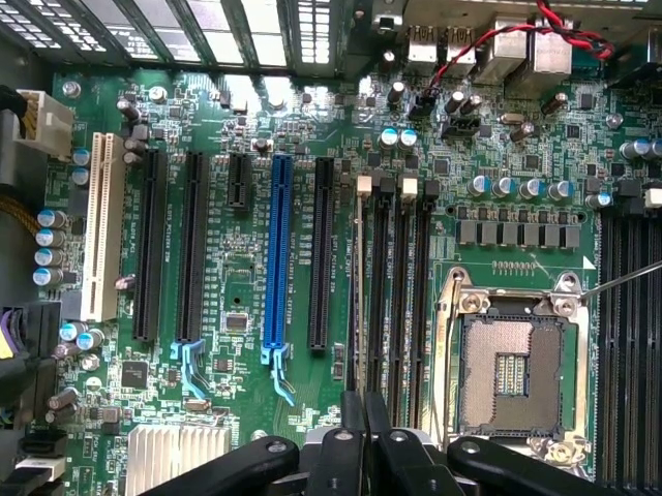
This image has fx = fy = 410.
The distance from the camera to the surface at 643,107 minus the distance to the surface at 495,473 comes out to 5 inches.
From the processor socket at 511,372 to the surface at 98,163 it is 9 inches.
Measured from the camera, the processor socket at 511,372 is 8 inches away.
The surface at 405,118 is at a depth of 8 inches.
